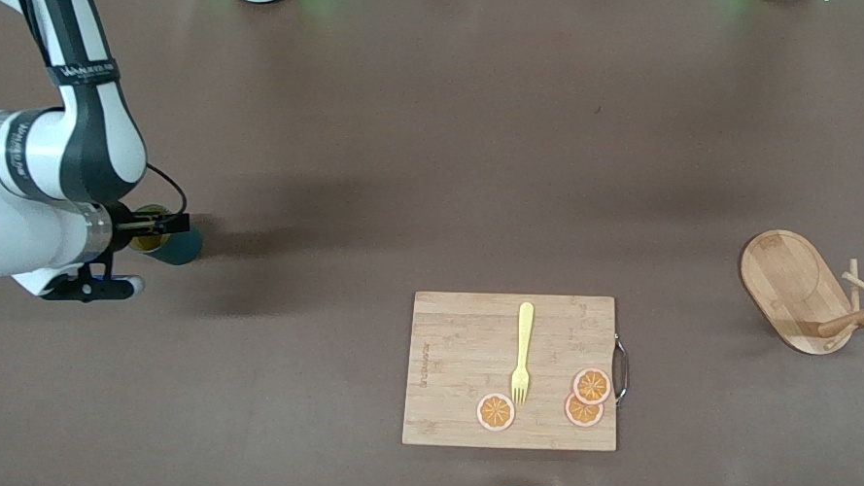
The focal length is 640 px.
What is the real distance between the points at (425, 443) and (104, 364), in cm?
54.5
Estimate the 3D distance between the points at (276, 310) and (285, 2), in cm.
62.3
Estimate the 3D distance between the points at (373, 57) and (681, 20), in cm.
60.8
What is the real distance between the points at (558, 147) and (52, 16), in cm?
76.2
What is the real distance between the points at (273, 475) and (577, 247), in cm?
59.9
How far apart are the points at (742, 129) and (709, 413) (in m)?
0.50
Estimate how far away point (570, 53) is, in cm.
123.5
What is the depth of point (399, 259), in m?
1.10
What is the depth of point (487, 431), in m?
0.98
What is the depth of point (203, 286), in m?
1.09
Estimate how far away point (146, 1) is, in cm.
130.1
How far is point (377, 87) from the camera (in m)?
1.22
